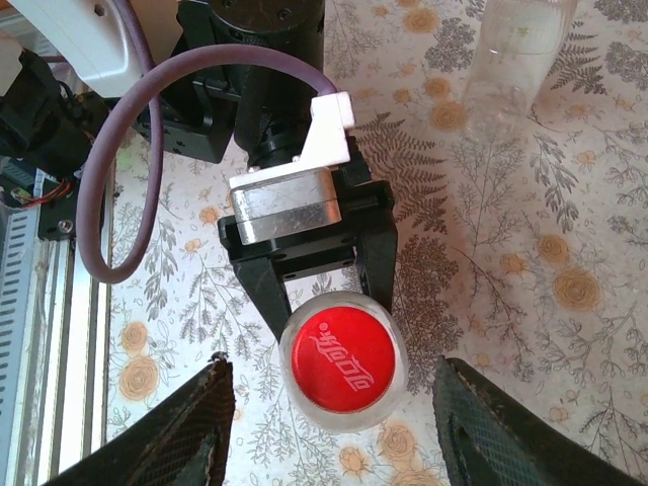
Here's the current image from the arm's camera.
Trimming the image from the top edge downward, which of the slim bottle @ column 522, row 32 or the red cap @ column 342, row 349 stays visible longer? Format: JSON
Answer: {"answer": "the red cap"}
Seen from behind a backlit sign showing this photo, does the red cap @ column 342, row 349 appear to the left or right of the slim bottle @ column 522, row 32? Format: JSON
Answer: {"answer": "right"}
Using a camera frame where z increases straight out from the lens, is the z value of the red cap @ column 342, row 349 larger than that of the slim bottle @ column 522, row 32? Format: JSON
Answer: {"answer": "no"}
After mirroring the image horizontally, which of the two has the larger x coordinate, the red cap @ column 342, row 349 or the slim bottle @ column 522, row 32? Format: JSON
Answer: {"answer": "the red cap"}
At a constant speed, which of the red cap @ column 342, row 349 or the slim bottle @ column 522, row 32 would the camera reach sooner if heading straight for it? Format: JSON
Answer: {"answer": "the red cap"}
